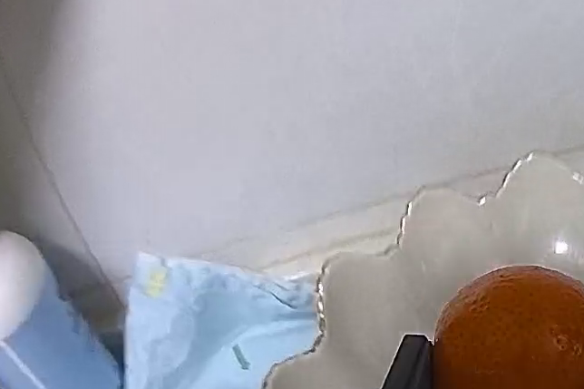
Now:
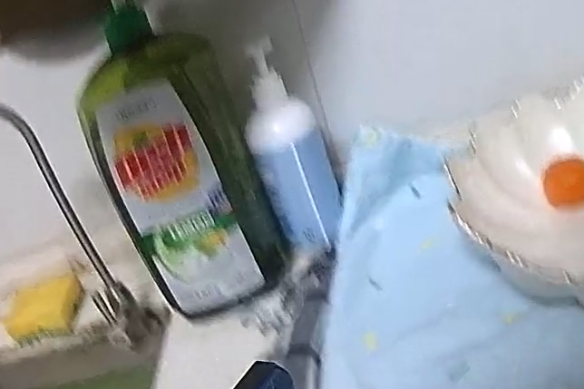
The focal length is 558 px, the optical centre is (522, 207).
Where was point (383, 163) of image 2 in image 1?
[179, 322]
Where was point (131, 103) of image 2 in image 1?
out of view
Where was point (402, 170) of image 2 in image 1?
[214, 326]
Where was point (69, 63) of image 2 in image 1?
out of view
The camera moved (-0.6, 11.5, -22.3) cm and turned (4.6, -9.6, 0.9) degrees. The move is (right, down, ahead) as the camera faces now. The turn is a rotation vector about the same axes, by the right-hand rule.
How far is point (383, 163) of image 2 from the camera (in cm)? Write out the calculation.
Same point in image 1: (179, 322)
Lens distortion: too large to triangulate
Estimated depth ≈ 47.1 cm
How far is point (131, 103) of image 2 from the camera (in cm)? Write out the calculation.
Same point in image 1: out of view, so can't triangulate
Estimated depth ≈ 29.5 cm
